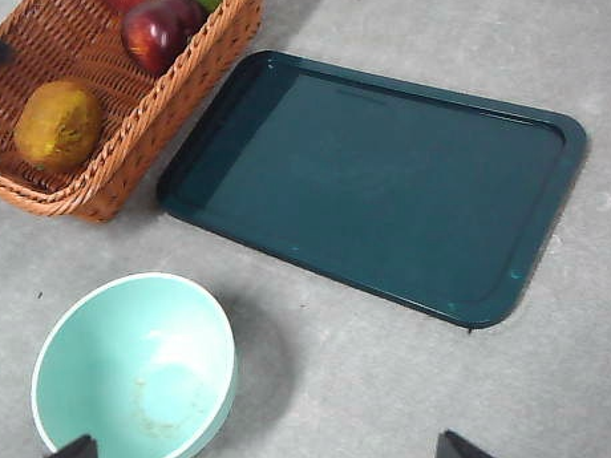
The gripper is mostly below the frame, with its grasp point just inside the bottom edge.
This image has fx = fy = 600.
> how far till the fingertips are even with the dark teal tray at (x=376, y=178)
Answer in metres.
0.31 metres forward.
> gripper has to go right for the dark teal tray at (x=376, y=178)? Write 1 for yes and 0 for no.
1
